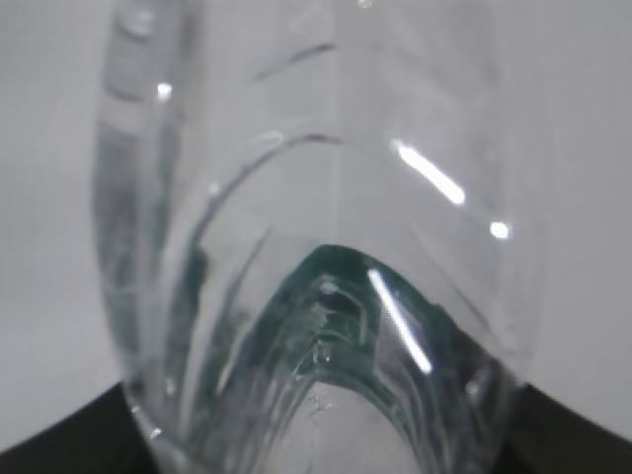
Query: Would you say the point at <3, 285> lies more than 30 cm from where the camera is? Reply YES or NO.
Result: NO
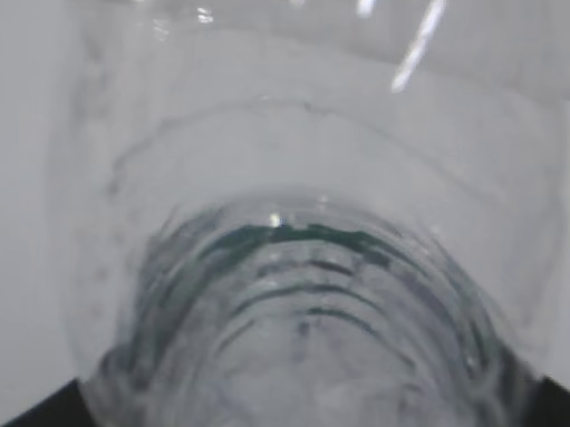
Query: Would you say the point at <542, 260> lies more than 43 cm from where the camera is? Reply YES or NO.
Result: NO
